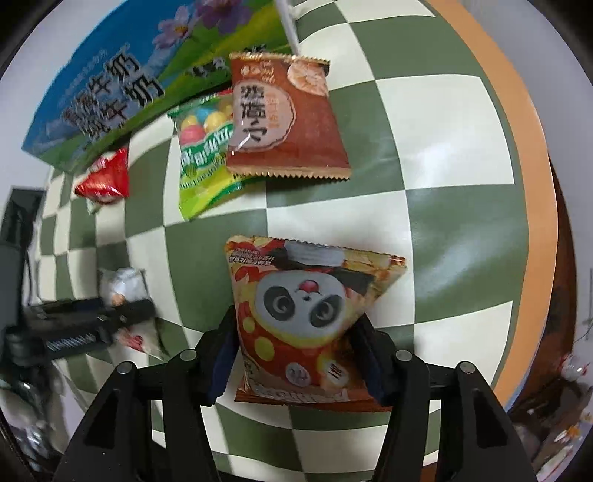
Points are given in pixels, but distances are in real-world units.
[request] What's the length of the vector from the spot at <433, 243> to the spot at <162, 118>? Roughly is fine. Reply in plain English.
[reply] About 235 mm, straight-line.
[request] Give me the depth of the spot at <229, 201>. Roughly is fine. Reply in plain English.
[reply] Somewhere near 136 mm.
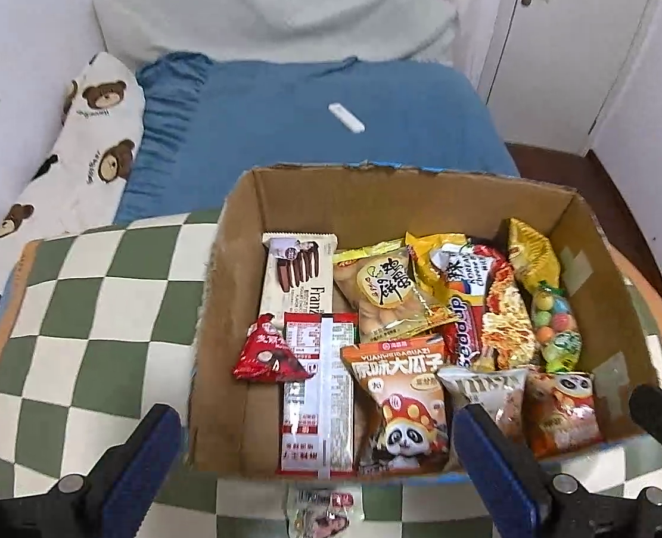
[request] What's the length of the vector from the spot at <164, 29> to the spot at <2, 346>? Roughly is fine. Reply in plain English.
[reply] About 1356 mm, straight-line.
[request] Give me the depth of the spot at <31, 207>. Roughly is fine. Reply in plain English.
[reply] Somewhere near 749 mm.
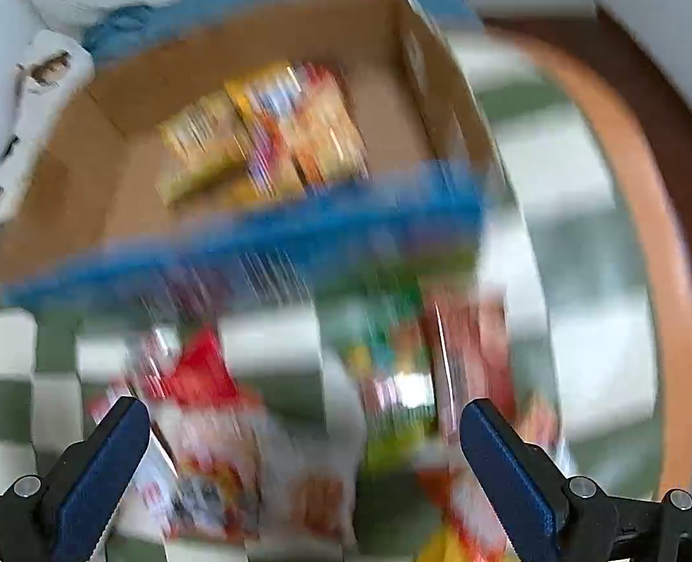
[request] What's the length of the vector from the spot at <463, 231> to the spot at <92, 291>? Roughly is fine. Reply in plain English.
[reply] About 222 mm, straight-line.
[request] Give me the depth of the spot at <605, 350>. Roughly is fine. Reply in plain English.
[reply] Somewhere near 228 mm.
